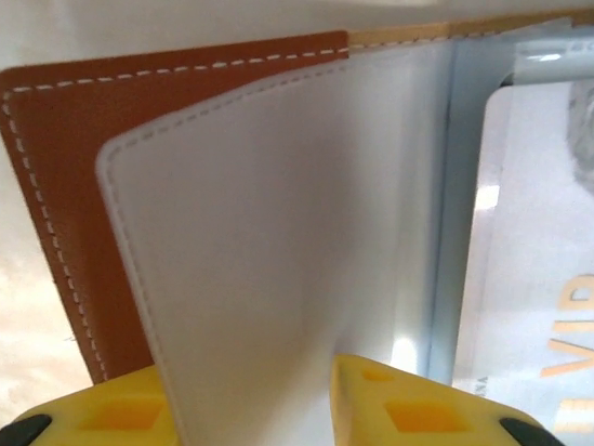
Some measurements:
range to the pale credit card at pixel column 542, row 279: 8.5 cm
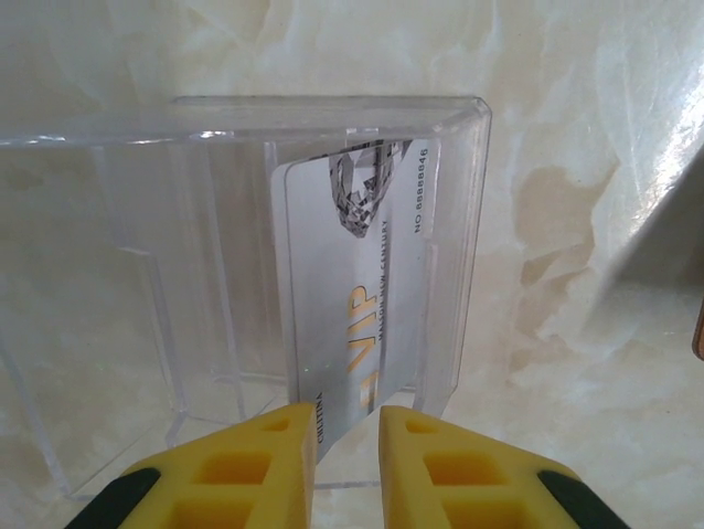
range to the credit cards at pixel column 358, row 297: 11.8 cm
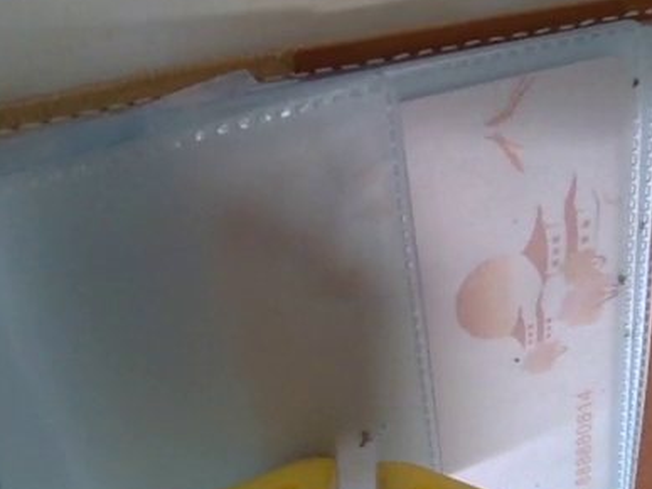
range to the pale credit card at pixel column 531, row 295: 9.3 cm
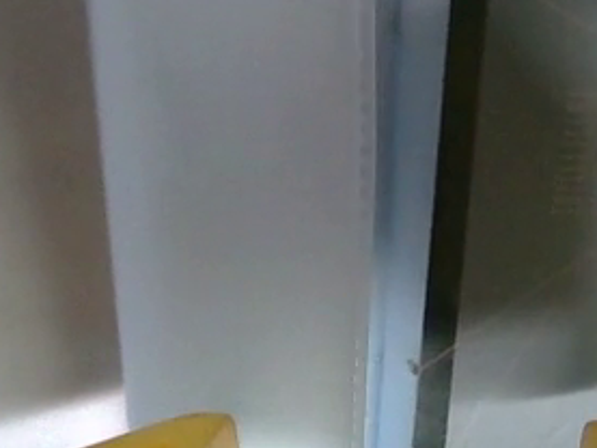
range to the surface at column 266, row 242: 9.2 cm
